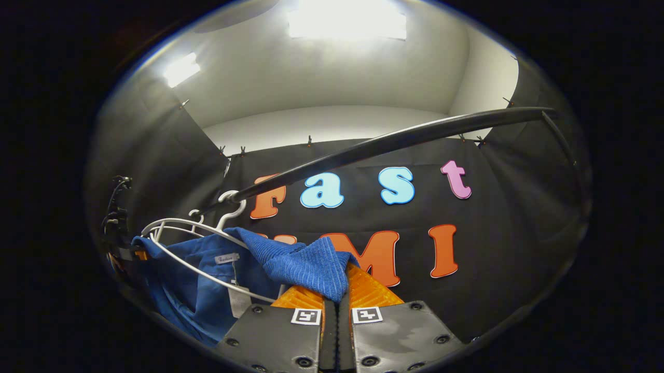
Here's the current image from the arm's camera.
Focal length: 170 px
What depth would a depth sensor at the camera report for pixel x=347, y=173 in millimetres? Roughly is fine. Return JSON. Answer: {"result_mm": 919}
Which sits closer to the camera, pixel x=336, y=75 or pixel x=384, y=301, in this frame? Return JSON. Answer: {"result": "pixel x=384, y=301"}
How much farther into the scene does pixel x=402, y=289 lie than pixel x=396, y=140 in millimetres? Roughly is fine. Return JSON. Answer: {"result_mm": 385}
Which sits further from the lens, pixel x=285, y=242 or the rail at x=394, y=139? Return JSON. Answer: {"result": "pixel x=285, y=242"}
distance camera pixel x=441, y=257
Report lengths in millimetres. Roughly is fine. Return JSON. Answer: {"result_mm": 574}
